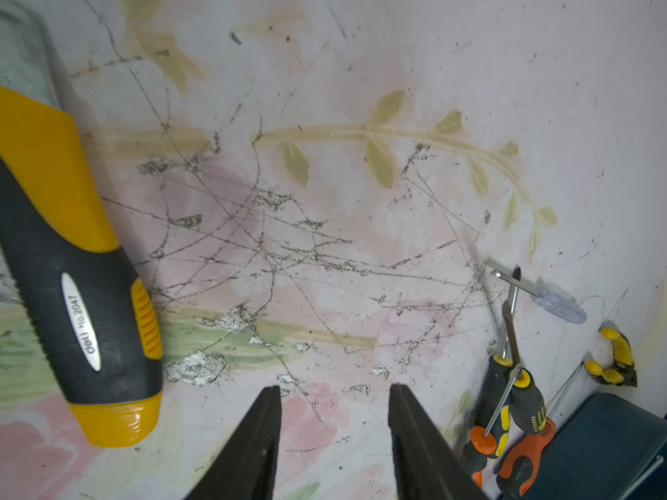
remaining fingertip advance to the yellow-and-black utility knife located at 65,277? 2.4 centimetres.
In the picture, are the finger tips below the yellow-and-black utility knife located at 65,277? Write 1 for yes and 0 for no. 1.
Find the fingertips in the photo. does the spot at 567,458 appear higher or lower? Lower.
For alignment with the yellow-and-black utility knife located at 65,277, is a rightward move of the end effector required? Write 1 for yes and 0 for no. 0
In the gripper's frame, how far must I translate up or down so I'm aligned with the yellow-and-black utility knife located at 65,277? Up 3.2 centimetres.
